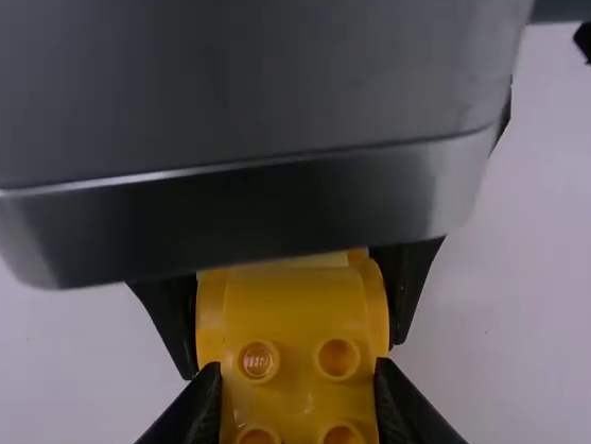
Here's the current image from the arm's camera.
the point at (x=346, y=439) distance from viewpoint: 7.8 cm
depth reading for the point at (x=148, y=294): 9.8 cm
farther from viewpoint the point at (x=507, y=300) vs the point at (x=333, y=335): the point at (x=507, y=300)
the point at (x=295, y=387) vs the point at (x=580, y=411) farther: the point at (x=580, y=411)
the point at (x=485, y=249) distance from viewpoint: 15.5 cm
